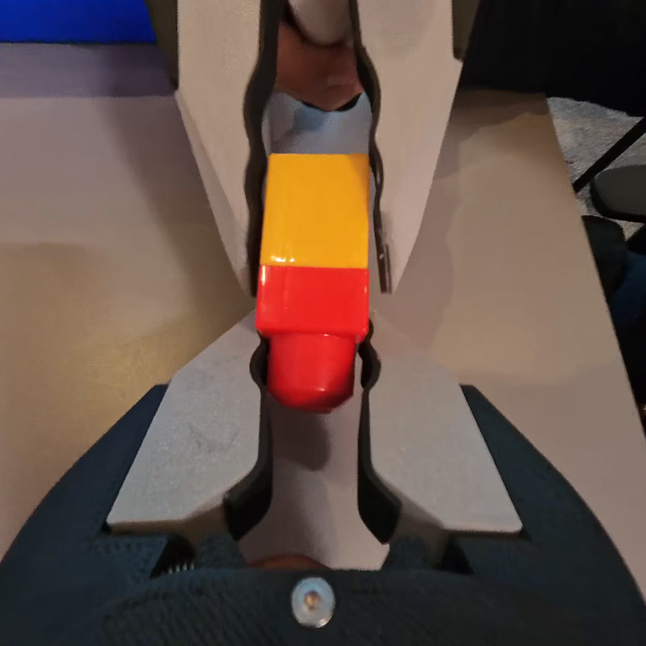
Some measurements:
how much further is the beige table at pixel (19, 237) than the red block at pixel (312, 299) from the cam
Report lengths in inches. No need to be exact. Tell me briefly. Something like 3 inches.
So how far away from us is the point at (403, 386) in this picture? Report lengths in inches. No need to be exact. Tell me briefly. Depth: 4 inches.
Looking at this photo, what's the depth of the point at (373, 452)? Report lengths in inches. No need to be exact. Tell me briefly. Around 3 inches.
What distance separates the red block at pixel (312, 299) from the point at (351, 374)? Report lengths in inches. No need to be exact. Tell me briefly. approx 1 inch
